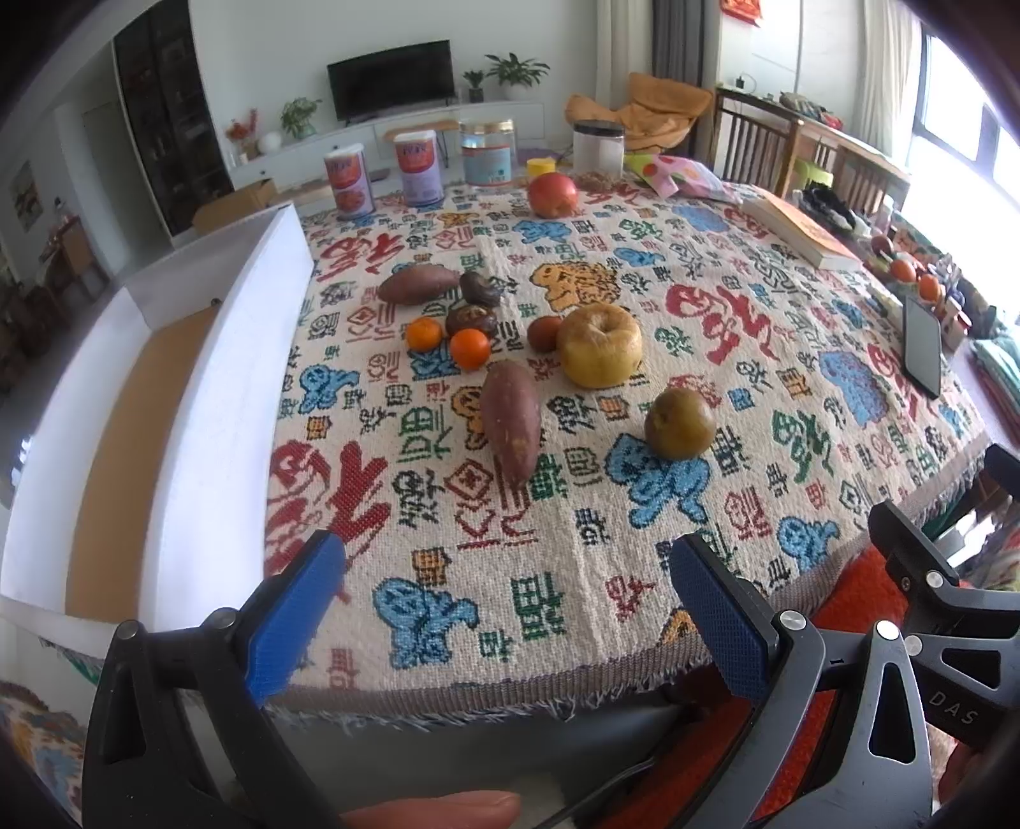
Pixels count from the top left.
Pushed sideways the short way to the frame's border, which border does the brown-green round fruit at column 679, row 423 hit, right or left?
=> right
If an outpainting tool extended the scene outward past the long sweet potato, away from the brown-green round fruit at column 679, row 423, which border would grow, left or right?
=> left
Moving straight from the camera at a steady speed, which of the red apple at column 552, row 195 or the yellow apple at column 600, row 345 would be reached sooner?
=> the yellow apple
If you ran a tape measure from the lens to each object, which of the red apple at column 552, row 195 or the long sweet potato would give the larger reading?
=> the red apple
